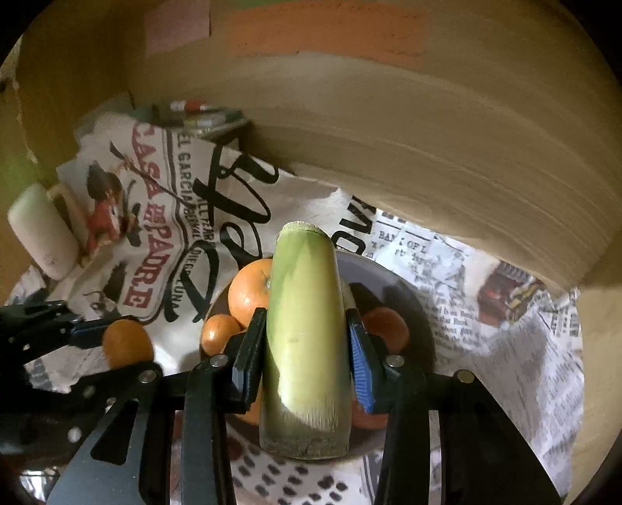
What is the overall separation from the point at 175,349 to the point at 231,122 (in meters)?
0.252

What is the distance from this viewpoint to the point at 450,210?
226mm

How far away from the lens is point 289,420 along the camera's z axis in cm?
6.8

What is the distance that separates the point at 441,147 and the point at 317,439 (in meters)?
0.243

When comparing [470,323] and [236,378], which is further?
[470,323]

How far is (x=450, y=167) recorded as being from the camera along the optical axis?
7.68 inches

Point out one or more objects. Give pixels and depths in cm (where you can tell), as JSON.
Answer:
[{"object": "pale green-yellow corn cob", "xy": [303, 334], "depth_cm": 9.0}, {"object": "desk", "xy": [517, 342]}]

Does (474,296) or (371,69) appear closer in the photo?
(371,69)

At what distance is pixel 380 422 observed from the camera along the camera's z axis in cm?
12.6

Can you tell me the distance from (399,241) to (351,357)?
0.683ft

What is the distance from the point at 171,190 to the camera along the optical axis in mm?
212

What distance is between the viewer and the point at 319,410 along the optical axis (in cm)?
7.1

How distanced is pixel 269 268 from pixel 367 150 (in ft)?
0.517

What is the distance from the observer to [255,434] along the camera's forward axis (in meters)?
0.135

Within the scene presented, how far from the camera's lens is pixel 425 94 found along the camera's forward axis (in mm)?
158

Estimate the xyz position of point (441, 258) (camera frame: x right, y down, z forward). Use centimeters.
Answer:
(16.3, 0.1, 25.4)

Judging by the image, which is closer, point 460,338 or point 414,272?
point 460,338

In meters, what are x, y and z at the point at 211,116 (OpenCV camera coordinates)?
(-0.110, -0.167, 0.234)
